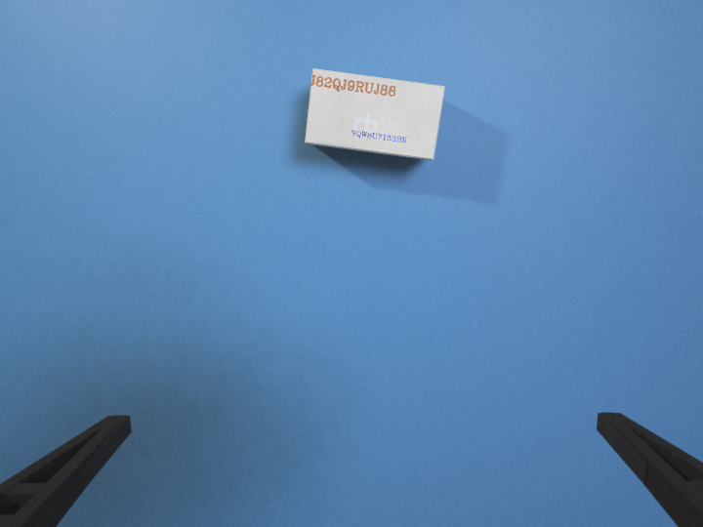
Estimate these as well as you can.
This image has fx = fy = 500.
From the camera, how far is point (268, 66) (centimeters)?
approx. 34.6 centimeters
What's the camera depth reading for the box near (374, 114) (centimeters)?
approx. 30.7 centimeters
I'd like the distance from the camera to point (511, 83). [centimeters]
approx. 34.4 centimeters
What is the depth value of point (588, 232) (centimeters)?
approx. 36.4 centimeters
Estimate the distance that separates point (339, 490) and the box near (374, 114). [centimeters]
approx. 29.8 centimeters
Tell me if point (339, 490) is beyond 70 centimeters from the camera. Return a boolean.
false
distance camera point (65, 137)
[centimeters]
approx. 35.9 centimeters
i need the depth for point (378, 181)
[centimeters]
approx. 36.0 centimeters
